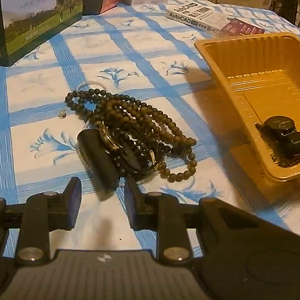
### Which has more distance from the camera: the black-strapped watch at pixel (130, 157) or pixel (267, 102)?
Pixel (267, 102).

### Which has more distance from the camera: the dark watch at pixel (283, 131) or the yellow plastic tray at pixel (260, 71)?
The yellow plastic tray.

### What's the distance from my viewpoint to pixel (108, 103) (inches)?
10.8 inches.

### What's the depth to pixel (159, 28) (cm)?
50.9 centimeters.

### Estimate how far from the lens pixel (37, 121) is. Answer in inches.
10.3 inches.

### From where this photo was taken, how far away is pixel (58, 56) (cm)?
36.3 centimeters.

